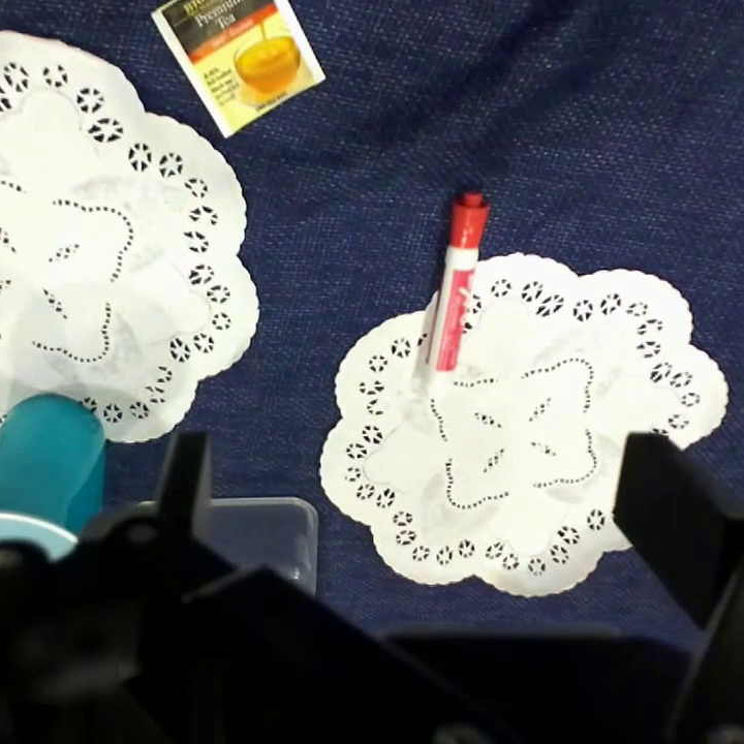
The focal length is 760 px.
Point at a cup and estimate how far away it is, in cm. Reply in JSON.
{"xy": [31, 499], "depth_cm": 36.2}
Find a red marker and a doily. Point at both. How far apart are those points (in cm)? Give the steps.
Red marker: pixel (472, 208), depth ≈ 38.1 cm
Doily: pixel (472, 468), depth ≈ 49.1 cm
Offset in the image plane ≈ 14.8 cm
Depth offset = 49.1 - 38.1 = 11.0 cm
Straight-line distance = √(offset in the image plane² + depth offset²) = √(14.8² + 11.0²) = 18.4 cm
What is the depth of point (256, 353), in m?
0.436
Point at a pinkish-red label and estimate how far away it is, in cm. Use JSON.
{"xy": [458, 298], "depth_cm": 40.4}
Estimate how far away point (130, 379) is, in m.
0.443
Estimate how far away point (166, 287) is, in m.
0.411
